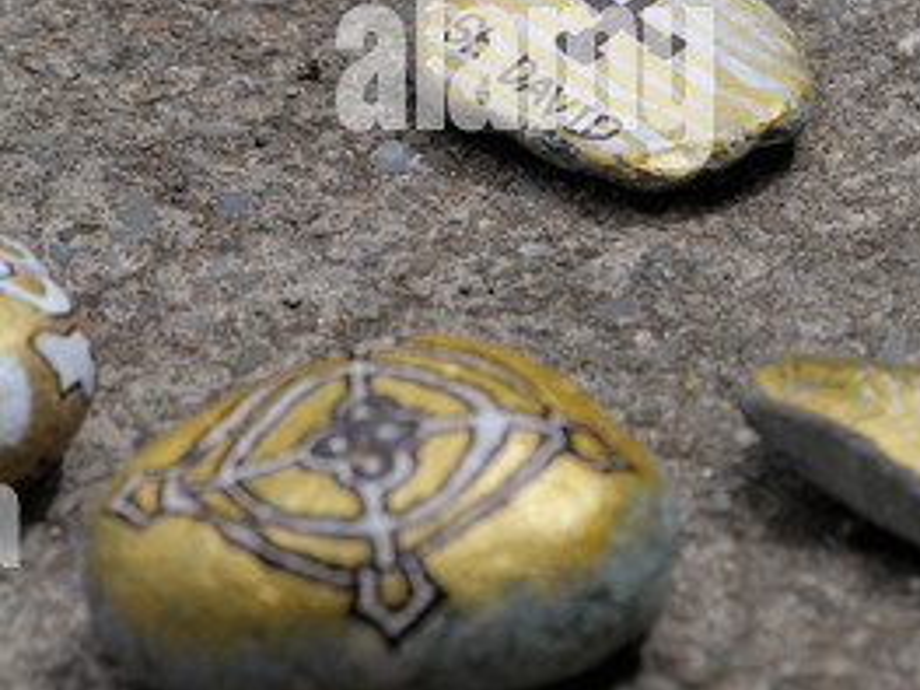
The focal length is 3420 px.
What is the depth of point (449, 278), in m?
0.59
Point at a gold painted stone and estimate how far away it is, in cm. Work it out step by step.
Position in the image: (383, 537)
Opposite edges: (96, 565), (669, 502)
Size in the image = √((669 − 96)² + (565 − 502)²) = 576 px
True size ≈ 8.5 cm
Distance from the camera = focal length × true size ÷ size in the image = 3420 × 8.5 ÷ 576 = 50.5 cm
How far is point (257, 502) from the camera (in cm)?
50.5
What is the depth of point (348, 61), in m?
0.63
